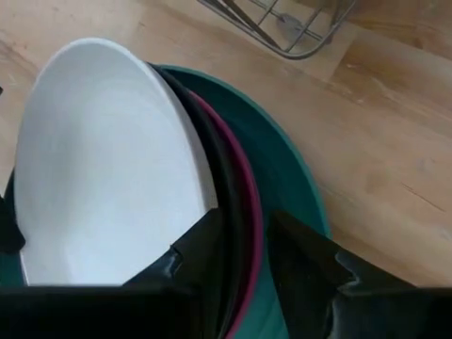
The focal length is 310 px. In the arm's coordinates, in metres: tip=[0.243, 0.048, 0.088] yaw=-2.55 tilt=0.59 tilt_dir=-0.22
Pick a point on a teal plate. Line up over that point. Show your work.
Teal plate: at (288, 191)
Spot straight below the gripper: (299, 208)
Error right in the picture ~ -0.004 m
Error up in the picture ~ 0.011 m
Picture right, in the arm's axes = (cos(yaw), sin(yaw)) = (cos(-2.55), sin(-2.55)) = (-0.830, -0.558)
Picture up, in the arm's axes = (-sin(yaw), cos(yaw)) = (0.558, -0.830)
Move = error right * picture right + error up * picture up = -0.004 * (-0.830, -0.558) + 0.011 * (0.558, -0.830) = (0.009, -0.007) m
Target = tip + move = (0.243, 0.048) + (0.009, -0.007) = (0.252, 0.041) m
Distance to move = sqrt(0.009**2 + (-0.007)**2) = 0.011 m
Lined up before the move (within 0.02 m)? 0.011 < 0.02, so yes
